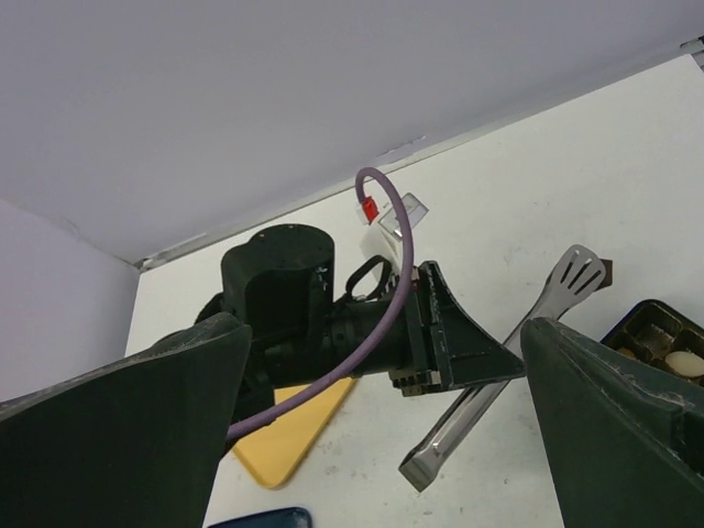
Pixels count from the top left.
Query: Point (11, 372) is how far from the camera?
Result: 841 millimetres.
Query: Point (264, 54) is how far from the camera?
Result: 687 millimetres.
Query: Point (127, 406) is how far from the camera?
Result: 87 millimetres.
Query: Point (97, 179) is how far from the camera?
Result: 888 millimetres.
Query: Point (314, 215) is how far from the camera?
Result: 899 millimetres.
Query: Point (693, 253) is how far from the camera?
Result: 539 millimetres.
